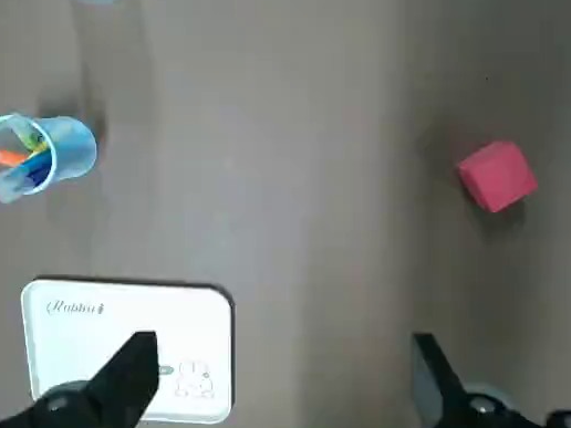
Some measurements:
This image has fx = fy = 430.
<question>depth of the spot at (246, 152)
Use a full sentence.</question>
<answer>The estimated depth of the spot at (246, 152) from the camera is 0.570 m.</answer>
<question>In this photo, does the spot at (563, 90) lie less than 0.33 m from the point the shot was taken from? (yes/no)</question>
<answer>No.</answer>
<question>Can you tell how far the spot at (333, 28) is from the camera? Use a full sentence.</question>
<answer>The distance from the camera to the spot at (333, 28) is 0.523 m.</answer>
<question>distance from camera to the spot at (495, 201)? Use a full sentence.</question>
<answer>The depth at the spot at (495, 201) is 0.493 m.</answer>
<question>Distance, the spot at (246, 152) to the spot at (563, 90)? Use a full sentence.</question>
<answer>distance from the spot at (246, 152) to the spot at (563, 90) is roughly 0.412 m</answer>
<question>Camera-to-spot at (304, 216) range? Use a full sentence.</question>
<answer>Measured from the camera, the spot at (304, 216) is 0.583 m away.</answer>
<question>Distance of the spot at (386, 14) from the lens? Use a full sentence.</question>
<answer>The spot at (386, 14) has a depth from the camera of 0.513 m.</answer>
